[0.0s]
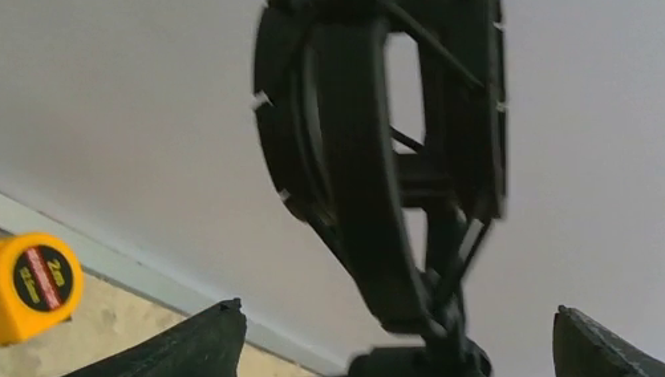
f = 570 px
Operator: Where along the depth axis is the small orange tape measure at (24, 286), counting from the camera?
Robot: 34.9 cm.
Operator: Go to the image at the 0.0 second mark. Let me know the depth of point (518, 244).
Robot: 45.6 cm.
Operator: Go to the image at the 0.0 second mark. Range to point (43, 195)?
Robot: 39.2 cm.
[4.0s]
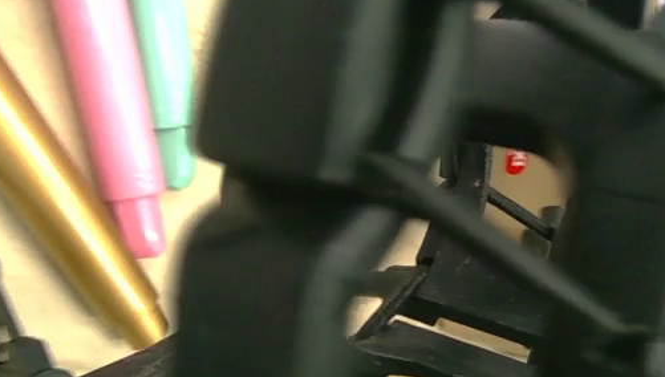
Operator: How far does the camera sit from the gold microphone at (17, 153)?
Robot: 28.3 cm.
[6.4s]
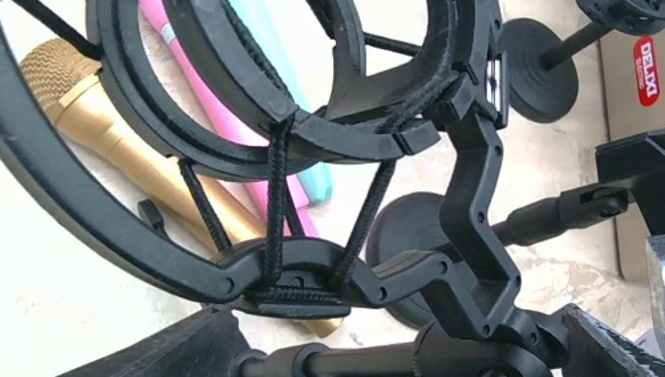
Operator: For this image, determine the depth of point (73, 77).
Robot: 33.3 cm.
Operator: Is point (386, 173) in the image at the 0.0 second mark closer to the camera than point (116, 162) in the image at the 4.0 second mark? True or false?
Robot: True.
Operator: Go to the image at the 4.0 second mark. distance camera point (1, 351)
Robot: 27.6 cm.
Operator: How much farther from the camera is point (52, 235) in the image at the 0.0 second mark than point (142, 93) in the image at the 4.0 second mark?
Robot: 7.0 cm.
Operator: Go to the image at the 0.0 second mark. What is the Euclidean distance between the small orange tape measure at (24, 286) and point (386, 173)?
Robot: 32.3 cm.
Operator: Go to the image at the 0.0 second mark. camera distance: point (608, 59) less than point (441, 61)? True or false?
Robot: False.
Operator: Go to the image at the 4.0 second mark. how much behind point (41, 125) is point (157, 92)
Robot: 4.8 cm.
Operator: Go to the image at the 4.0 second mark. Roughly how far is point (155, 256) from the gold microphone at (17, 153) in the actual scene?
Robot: 9.1 cm.
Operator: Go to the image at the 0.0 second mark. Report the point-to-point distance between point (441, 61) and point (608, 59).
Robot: 22.4 cm.
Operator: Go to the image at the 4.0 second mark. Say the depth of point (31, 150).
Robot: 28.6 cm.
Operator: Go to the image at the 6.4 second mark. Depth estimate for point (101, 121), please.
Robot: 34.2 cm.
